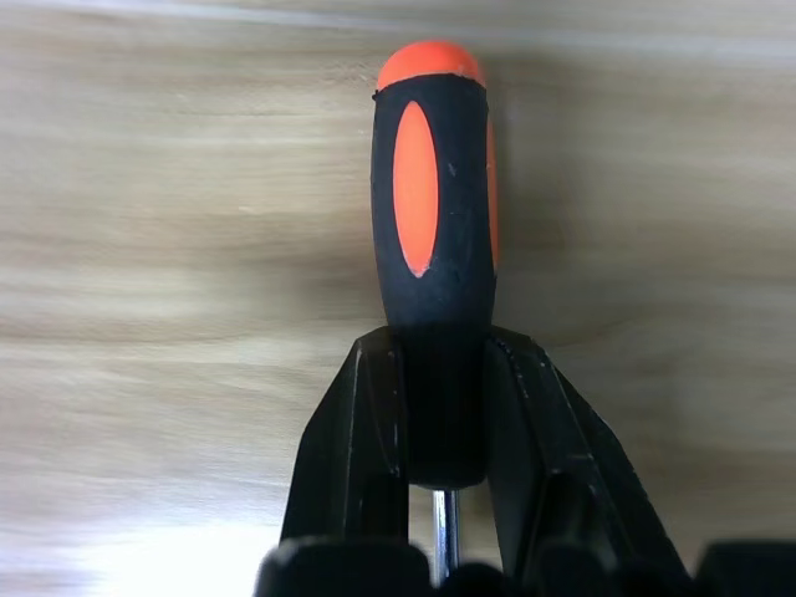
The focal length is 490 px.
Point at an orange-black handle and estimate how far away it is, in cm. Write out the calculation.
Position in the image: (432, 167)
Endpoints: (430, 41), (440, 486)
Size in pixels = √((440 − 430)² + (486 − 41)²) = 445 px
Real size ≈ 8.1 cm
Distance from the camera = focal length × real size ÷ size in pixels = 490 × 8.1 ÷ 445 = 8.9 cm
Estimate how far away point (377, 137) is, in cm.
9.1
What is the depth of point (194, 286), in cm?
11.4
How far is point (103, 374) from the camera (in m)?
0.111
